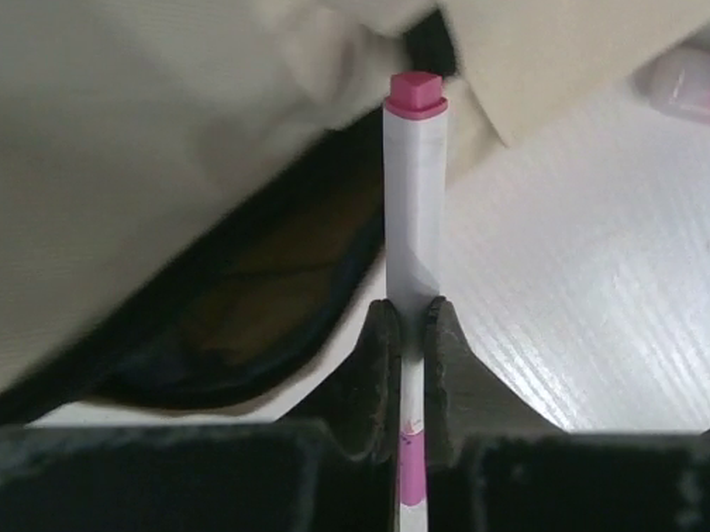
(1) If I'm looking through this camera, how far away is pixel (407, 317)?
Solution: ~13.0 cm
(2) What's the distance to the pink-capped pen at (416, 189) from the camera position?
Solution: ~11.8 cm
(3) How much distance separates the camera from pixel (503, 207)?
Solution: ~21.6 cm
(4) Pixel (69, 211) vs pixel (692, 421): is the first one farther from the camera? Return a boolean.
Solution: false
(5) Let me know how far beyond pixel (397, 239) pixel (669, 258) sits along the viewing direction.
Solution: ~11.2 cm
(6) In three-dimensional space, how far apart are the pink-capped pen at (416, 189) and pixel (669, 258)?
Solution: ~16.9 cm
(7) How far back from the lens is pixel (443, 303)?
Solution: ~13.6 cm
